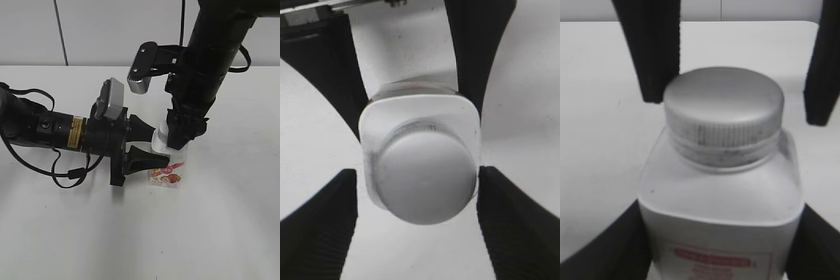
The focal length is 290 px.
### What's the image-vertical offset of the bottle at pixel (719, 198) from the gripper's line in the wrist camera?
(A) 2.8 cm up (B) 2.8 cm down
A

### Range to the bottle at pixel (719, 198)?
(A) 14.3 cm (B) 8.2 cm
B

